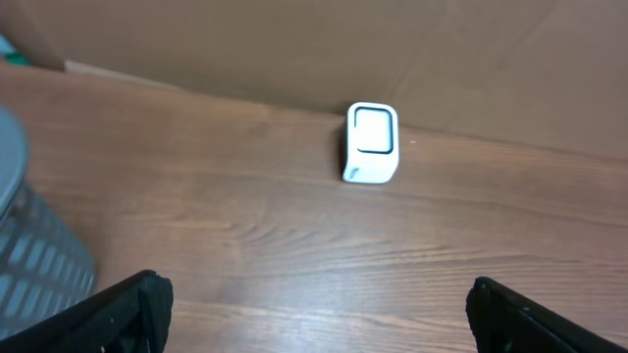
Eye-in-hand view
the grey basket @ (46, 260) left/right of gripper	left
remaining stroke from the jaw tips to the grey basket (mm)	154
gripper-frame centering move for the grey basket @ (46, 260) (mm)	left: 245, down: 123
